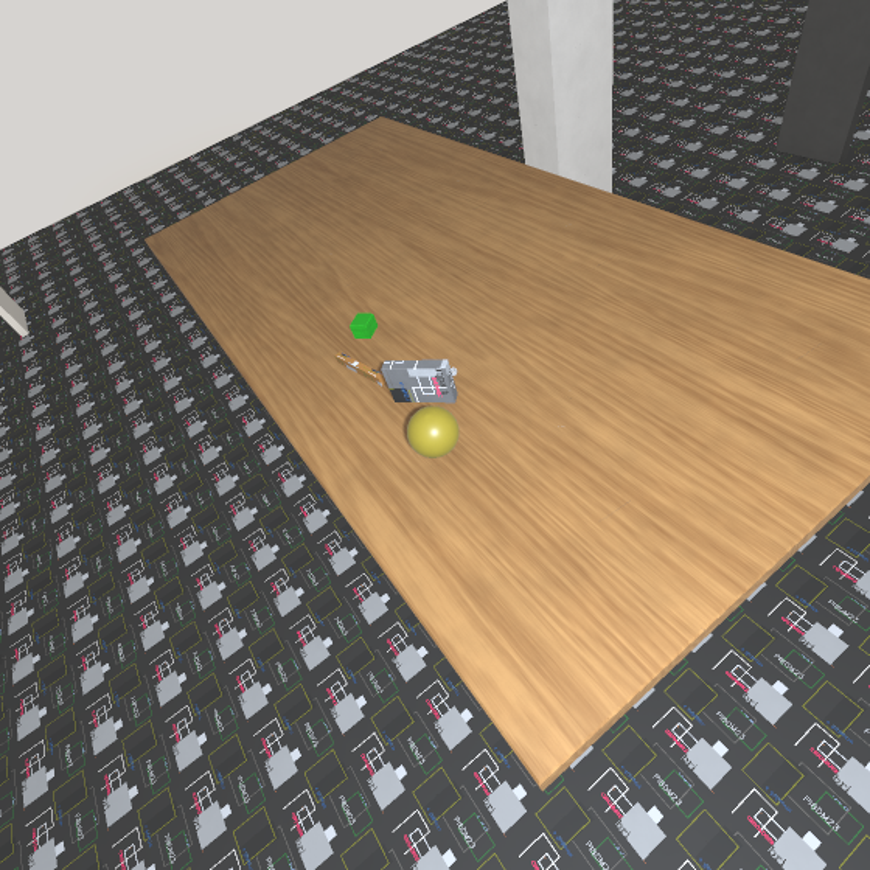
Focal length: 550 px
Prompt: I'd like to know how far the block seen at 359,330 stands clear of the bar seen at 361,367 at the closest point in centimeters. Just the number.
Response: 4

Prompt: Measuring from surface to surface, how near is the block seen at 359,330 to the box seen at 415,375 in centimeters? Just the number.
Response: 13

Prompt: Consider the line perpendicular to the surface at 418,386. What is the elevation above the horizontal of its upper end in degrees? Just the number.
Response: 0

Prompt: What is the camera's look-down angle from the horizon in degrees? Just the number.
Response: 48

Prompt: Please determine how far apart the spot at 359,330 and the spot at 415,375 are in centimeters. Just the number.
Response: 18

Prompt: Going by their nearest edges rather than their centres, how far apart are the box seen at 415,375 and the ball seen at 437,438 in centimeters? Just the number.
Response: 4

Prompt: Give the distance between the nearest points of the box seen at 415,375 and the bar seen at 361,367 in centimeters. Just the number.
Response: 3

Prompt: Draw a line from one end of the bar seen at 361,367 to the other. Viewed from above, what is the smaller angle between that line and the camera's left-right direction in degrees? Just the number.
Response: 43

